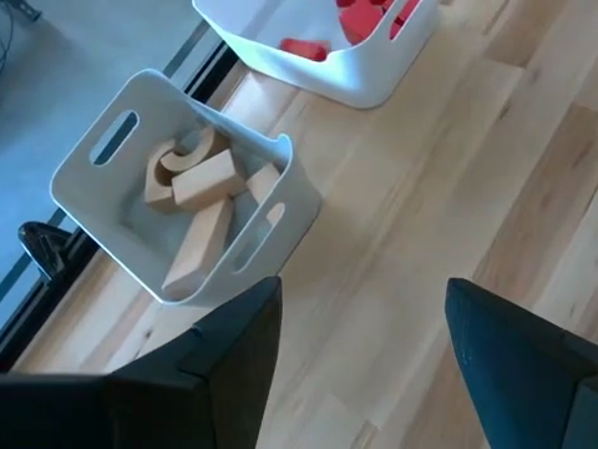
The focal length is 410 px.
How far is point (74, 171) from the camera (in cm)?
35.0
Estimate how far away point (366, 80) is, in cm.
32.5
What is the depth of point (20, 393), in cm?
3.4
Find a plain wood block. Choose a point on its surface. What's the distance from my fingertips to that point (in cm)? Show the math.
Where the fingertips would meet: at (371, 299), depth ≈ 11.0 cm
Plain wood block: at (213, 181), depth ≈ 34.8 cm
Forward = object depth - fingertip depth = 34.8 - 11.0 = 23.8 cm
Right of the fingertips ≈ -11.4 cm
Down from the fingertips ≈ -6.0 cm
Straight-line distance = sqrt(forward^2 + right^2 + down^2) = sqrt(23.8^2 + (-11.4)^2 + (-6.0)^2) = 27.1 cm
